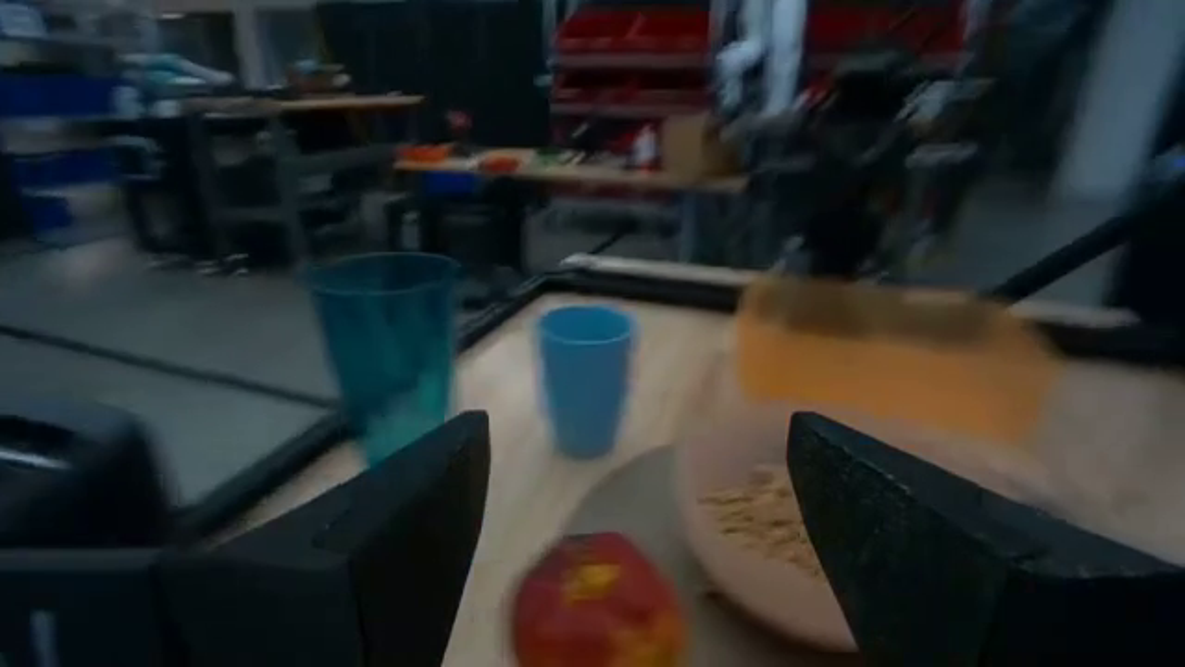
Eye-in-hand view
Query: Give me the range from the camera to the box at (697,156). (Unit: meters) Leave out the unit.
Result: 2.761
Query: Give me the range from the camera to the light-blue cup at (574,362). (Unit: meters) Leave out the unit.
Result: 0.417
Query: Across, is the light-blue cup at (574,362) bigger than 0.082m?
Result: No
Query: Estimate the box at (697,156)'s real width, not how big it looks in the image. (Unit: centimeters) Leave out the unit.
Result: 30.2
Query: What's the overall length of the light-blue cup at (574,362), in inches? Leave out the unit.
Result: 4.6
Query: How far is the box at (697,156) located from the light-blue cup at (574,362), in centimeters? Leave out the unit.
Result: 254.1
